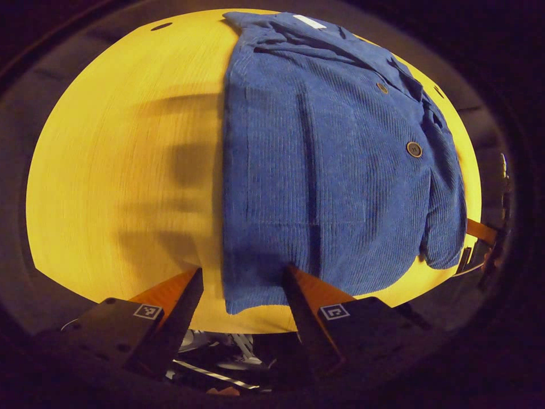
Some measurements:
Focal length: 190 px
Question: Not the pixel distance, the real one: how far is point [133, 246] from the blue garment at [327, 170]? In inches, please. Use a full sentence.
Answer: The 3D distance between point [133, 246] and the blue garment at [327, 170] comes to 7.6 inches.

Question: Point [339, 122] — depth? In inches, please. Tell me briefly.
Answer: The range from the camera to point [339, 122] is 5.8 inches.

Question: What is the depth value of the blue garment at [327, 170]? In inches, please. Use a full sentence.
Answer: The distance from the camera to the blue garment at [327, 170] is 5.6 inches.

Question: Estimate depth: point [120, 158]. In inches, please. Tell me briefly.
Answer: The distance between the lens and point [120, 158] is 5.2 inches.

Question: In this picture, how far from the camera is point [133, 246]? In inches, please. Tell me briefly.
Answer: Point [133, 246] sits 5.2 inches from the camera.

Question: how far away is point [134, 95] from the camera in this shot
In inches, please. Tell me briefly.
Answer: The range from the camera to point [134, 95] is 5.2 inches.

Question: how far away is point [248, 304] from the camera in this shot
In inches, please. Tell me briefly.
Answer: The depth at point [248, 304] is 5.6 inches.

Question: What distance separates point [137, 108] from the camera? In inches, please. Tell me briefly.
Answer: The depth at point [137, 108] is 5.2 inches.

